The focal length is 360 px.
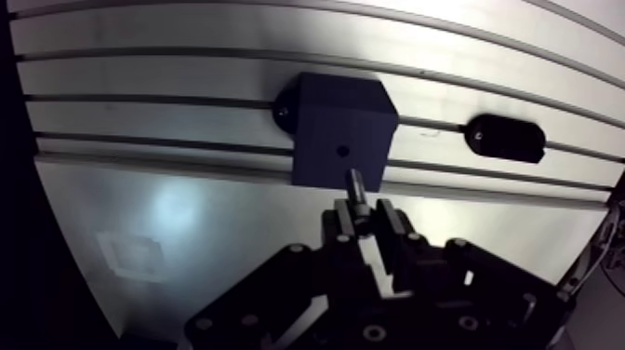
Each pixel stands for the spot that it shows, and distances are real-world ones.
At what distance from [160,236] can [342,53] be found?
1.009 ft

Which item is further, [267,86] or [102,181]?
[102,181]

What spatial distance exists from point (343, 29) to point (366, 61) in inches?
1.56

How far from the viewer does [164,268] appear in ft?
1.512

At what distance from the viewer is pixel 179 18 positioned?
10.98 inches

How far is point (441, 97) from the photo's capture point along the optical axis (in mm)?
318

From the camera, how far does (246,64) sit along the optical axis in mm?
306

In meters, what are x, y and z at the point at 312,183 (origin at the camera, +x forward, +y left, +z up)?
(0.294, -0.011, -0.004)

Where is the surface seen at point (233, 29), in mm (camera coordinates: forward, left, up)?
(286, 56, 129)

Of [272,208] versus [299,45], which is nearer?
[299,45]

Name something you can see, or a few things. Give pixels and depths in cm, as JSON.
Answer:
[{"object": "dark blue block", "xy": [339, 116], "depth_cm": 25.9}, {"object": "desk", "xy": [186, 58], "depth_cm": 30.2}, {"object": "little round ear", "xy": [282, 111], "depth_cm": 32.0}]

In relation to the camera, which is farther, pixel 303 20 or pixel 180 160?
pixel 180 160

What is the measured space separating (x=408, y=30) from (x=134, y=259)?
440mm

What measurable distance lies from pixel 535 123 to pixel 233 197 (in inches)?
13.53

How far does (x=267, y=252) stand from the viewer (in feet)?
1.424

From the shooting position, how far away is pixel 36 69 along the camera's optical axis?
30.0 centimetres

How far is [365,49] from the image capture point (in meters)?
0.294

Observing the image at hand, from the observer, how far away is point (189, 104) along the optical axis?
330 mm
